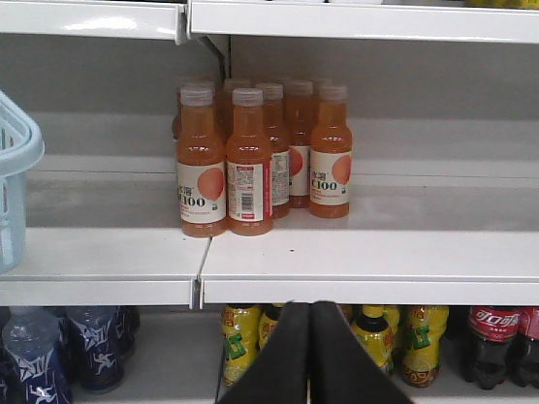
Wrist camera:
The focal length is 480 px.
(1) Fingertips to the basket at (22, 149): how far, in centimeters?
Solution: The fingertips are 37.5 centimeters from the basket at (22, 149).
